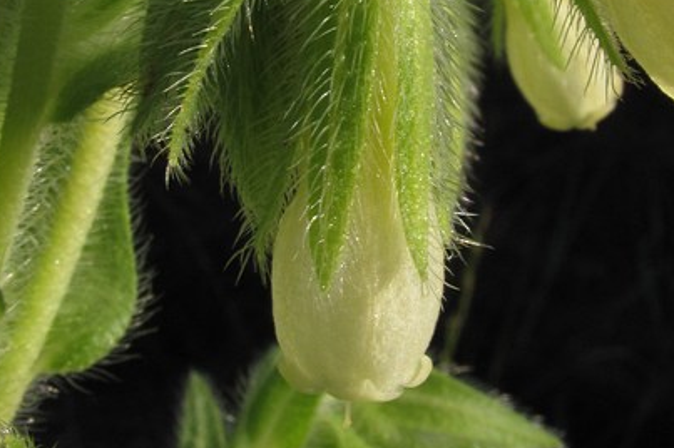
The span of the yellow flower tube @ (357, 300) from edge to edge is 0.007 m.
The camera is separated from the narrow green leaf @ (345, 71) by 0.093 m.
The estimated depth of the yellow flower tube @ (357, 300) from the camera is 0.093 m.
